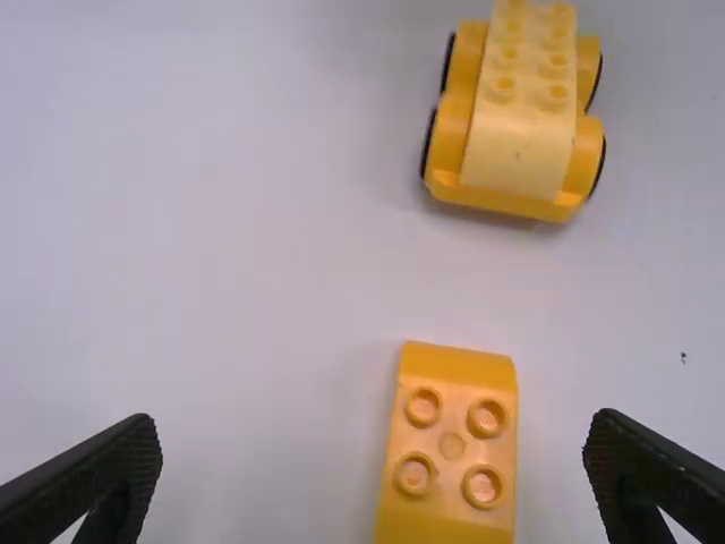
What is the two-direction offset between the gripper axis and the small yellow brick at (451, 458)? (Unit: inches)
right: 0.7 inches / down: 0.5 inches
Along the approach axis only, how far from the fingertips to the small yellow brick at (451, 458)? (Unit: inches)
0.2 inches
